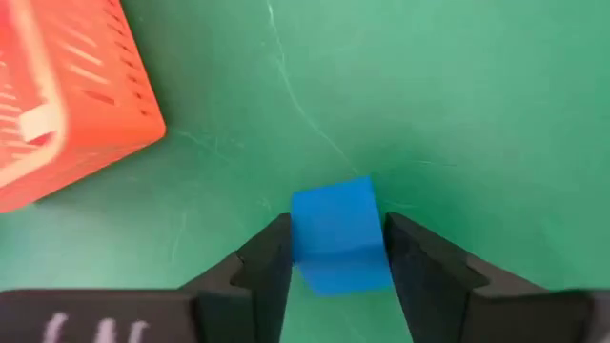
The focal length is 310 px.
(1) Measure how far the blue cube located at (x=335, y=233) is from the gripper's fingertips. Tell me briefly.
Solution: 1.4 cm in a straight line.
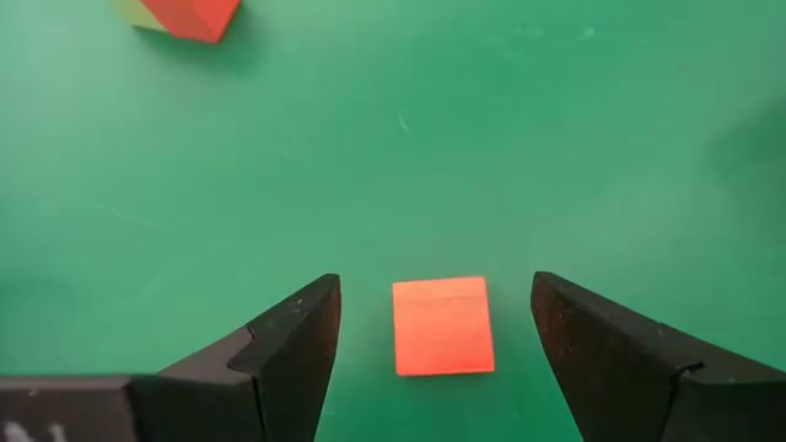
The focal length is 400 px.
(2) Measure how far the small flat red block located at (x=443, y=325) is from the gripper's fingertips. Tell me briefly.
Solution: 2.2 cm in a straight line.
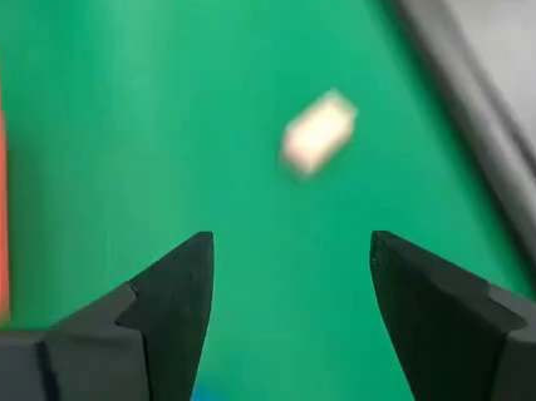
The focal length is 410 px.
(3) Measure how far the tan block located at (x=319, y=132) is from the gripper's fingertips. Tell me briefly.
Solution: 21.6 cm in a straight line.
